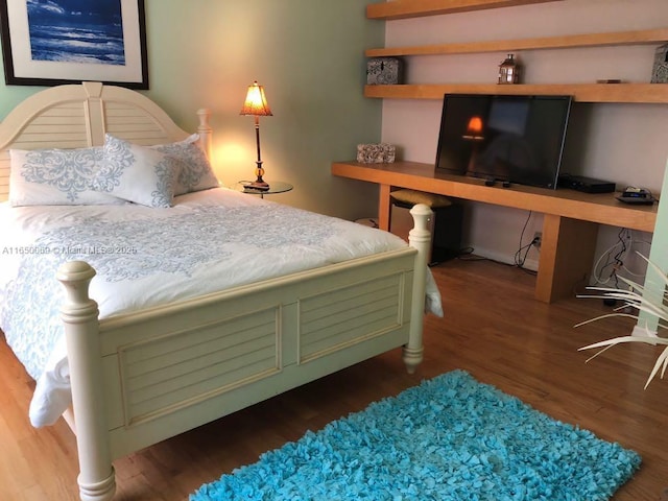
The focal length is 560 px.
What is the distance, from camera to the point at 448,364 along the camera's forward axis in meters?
2.76

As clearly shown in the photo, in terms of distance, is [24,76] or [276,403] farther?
[24,76]

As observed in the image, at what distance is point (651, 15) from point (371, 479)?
3.17 meters

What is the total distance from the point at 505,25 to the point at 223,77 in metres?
2.08

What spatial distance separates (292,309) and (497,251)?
9.20ft

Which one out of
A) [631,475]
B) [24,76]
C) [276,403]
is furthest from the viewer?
[24,76]

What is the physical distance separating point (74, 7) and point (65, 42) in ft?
0.67

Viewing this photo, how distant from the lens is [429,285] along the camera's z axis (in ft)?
8.68

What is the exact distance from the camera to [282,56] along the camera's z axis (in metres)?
4.32

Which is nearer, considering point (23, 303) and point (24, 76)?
point (23, 303)

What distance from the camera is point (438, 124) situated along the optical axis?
4.70 metres

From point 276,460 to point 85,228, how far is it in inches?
52.0

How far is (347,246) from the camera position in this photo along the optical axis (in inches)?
91.7

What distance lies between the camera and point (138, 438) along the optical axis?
1771mm

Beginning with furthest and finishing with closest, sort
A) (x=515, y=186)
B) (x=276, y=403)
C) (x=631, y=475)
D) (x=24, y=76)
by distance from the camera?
(x=515, y=186)
(x=24, y=76)
(x=276, y=403)
(x=631, y=475)

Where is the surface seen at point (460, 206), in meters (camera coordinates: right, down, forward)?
(1.01, -0.35, 4.48)

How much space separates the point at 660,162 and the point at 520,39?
1.26 metres

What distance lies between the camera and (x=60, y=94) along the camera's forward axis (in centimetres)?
322

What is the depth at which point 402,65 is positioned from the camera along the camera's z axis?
15.7 ft

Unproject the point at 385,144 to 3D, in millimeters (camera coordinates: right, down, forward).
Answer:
(457, -938, 4988)

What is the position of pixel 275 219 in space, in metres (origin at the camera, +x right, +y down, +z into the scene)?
(-0.28, -0.15, 2.71)

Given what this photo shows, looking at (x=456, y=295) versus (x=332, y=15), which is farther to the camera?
(x=332, y=15)

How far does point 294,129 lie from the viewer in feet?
14.9
